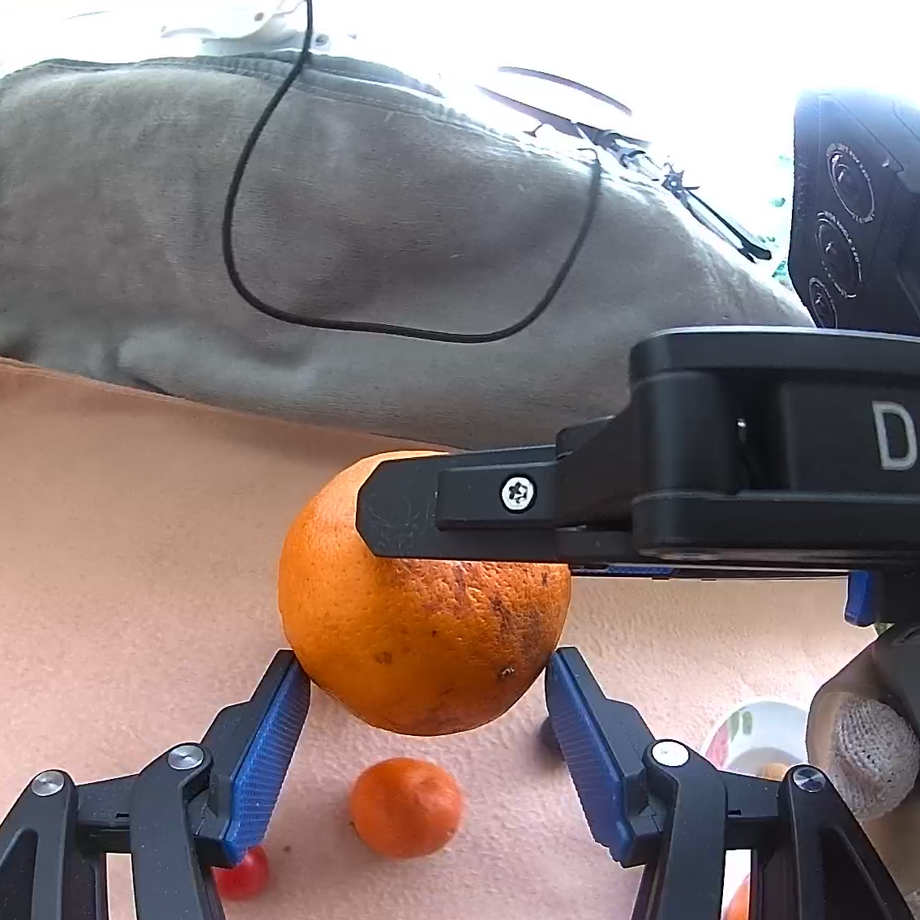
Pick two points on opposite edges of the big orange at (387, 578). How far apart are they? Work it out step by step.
Real span ≈ 6.7 cm
Edges: (304, 506), (522, 696)
Span in pixels = √((522 - 304)² + (696 - 506)²) = 289 px
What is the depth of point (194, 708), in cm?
16.2
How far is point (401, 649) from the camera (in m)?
0.097
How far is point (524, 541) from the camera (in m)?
0.072
